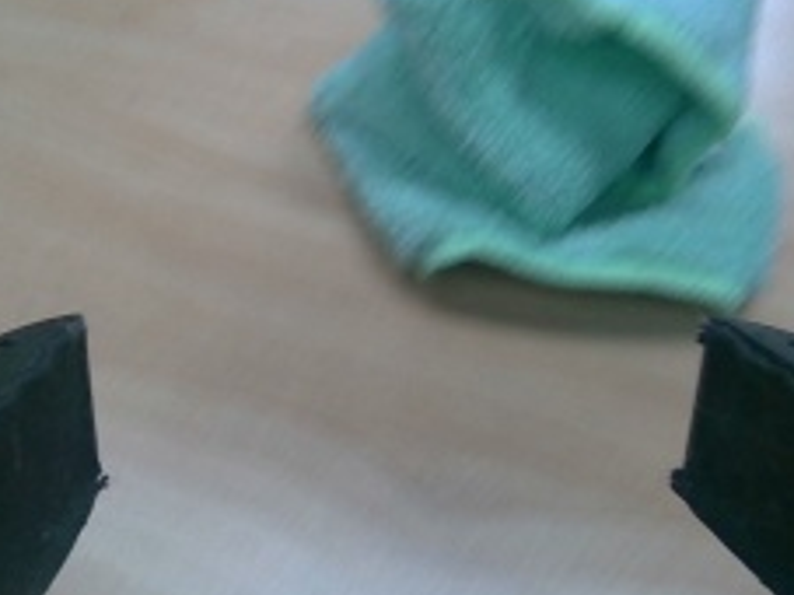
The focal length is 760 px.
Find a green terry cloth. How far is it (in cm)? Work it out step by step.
Pixel: (550, 148)
Edge pixels: (334, 70), (740, 117)
Size in the image = sqrt((740 - 334)^2 + (117 - 70)^2) = 409 px
True size: about 11.1 cm
Distance = focal length * true size / size in the image = 760 * 11.1 / 409 = 20.6 cm
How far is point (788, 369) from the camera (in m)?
0.080
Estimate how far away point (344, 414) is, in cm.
17.9
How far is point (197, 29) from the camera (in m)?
0.288
